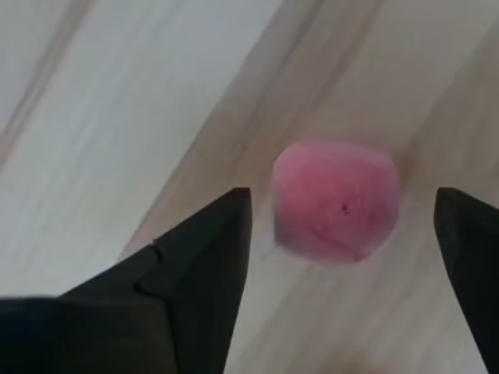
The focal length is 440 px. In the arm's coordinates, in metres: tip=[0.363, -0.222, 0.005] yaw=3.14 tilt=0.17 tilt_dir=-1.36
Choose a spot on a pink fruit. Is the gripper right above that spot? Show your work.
Pink fruit: pixel (335, 201)
Going straight down, the gripper lands at: (347, 211)
Gap right in the picture ~ -0.003 m
Gap up in the picture ~ 0.005 m
Picture right, in the arm's axes = (cos(yaw), sin(yaw)) = (cos(3.14), sin(3.14)) = (-1.000, 0.002)
Picture up, in the arm's axes = (-sin(yaw), cos(yaw)) = (-0.002, -1.000)
Move = gap right * picture right + gap up * picture up = -0.003 * (-1.000, 0.002) + 0.005 * (-0.002, -1.000) = (0.003, -0.005) m
New position = tip + move = (0.363, -0.222) + (0.003, -0.005) = (0.366, -0.227) m
Length of the move = sqrt(0.003**2 + (-0.005)**2) = 0.006 m
Lined up (within 0.02 m)? 0.006 < 0.02, so yes
